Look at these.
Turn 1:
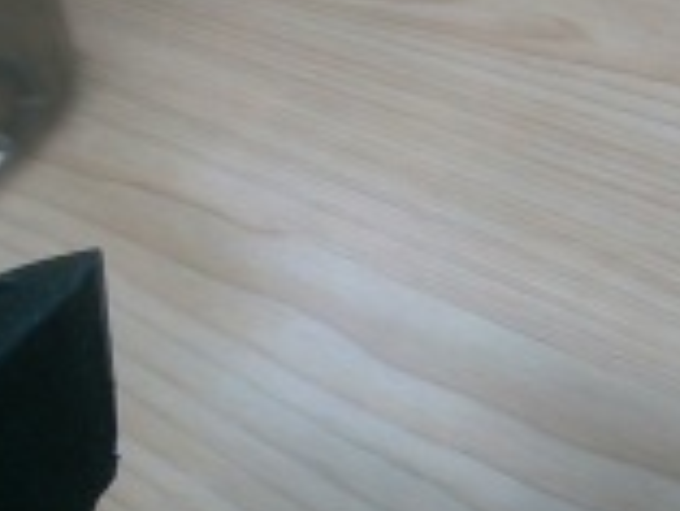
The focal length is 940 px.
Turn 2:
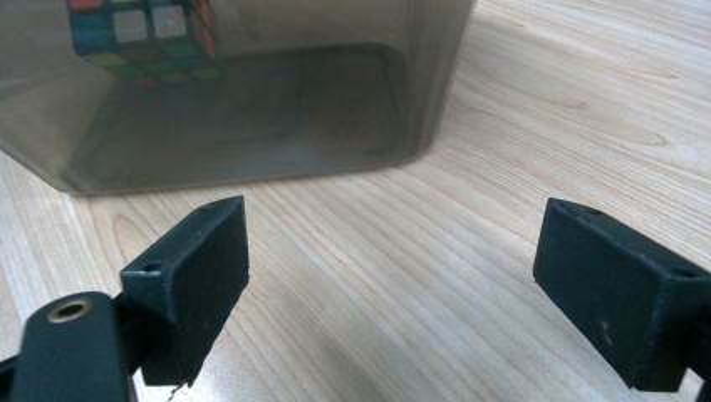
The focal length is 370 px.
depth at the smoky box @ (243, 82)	13 centimetres
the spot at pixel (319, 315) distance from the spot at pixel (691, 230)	16 centimetres
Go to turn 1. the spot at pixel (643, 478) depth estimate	18 centimetres
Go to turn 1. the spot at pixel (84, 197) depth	24 centimetres
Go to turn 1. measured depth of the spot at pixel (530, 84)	24 centimetres
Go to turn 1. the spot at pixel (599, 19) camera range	26 centimetres
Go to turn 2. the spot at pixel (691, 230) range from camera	15 centimetres
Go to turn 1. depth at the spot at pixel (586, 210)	22 centimetres
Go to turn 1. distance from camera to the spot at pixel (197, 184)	24 centimetres
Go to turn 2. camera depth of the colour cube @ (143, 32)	11 centimetres
